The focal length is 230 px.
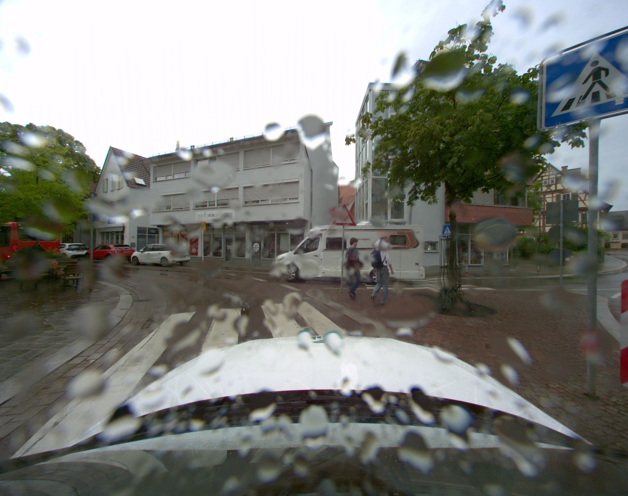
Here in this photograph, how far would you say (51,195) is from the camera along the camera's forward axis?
10472 millimetres

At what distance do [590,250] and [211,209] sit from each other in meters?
40.5

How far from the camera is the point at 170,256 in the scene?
16678 mm

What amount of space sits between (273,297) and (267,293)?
2.10 ft

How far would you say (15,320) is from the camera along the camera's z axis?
15.2 feet

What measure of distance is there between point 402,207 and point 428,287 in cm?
865

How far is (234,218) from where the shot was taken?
17.8 m

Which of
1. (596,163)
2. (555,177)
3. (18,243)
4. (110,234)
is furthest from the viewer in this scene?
(555,177)

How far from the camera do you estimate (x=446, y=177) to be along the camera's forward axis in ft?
16.0

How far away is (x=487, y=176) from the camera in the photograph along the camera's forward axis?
6761 mm

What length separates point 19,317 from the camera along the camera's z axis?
15.6 ft

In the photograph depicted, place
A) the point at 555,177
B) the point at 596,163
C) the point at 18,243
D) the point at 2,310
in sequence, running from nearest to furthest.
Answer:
the point at 596,163
the point at 2,310
the point at 18,243
the point at 555,177

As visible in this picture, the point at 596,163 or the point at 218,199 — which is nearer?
the point at 596,163

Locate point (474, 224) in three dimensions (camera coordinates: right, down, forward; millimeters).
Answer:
(11269, -1548, 16973)

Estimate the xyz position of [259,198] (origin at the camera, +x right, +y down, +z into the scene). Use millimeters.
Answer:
(-4332, -3481, 17199)

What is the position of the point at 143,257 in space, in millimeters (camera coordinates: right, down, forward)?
(-12884, 787, 17309)

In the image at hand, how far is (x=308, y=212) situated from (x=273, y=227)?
10.2ft

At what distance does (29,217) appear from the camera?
995cm

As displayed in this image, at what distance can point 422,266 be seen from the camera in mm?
10119

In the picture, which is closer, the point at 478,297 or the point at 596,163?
the point at 596,163

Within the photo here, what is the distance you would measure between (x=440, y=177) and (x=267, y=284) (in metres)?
7.28

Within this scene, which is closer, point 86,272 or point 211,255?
point 86,272

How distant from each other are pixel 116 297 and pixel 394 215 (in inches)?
686
